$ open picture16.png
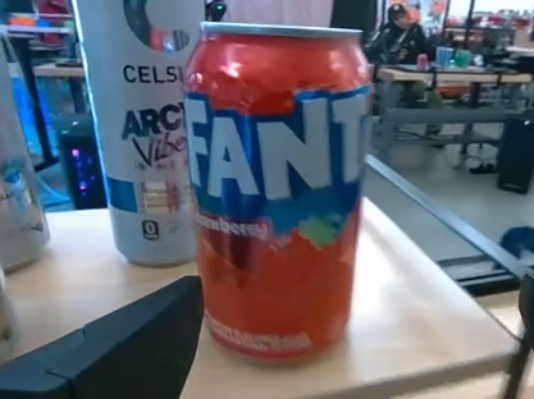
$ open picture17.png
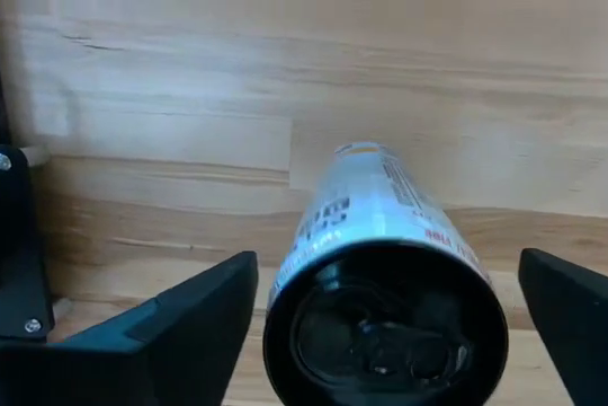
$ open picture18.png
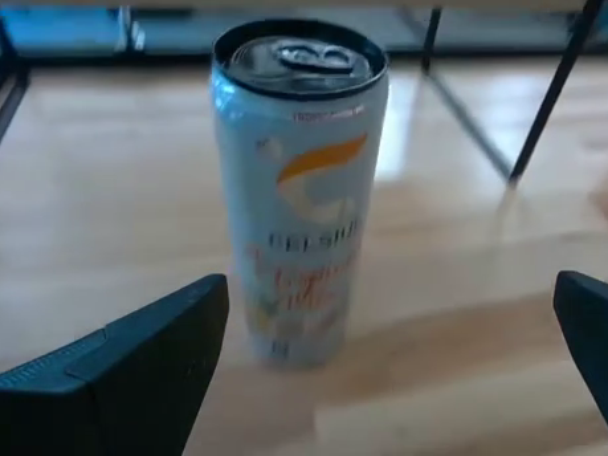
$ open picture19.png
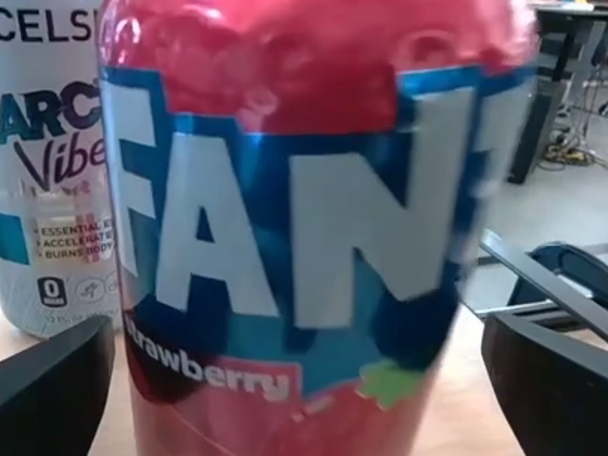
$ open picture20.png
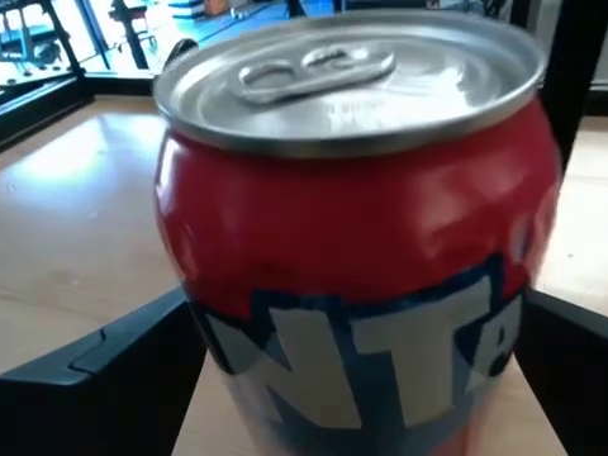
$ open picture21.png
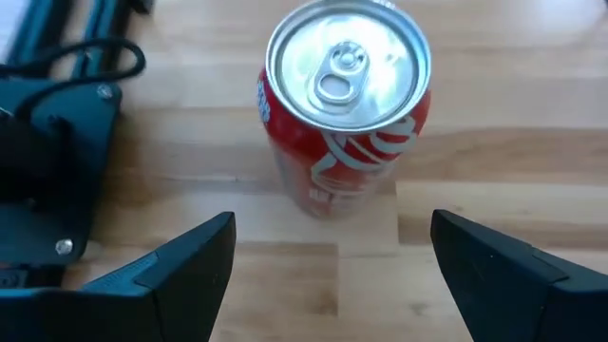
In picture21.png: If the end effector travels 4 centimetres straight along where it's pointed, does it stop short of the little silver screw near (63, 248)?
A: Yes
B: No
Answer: A
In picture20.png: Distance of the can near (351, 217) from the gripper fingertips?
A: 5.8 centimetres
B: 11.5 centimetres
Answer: A
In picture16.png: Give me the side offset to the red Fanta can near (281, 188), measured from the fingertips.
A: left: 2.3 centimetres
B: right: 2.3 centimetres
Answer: A
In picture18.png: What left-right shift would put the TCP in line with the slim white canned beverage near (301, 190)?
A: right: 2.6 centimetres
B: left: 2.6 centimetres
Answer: B
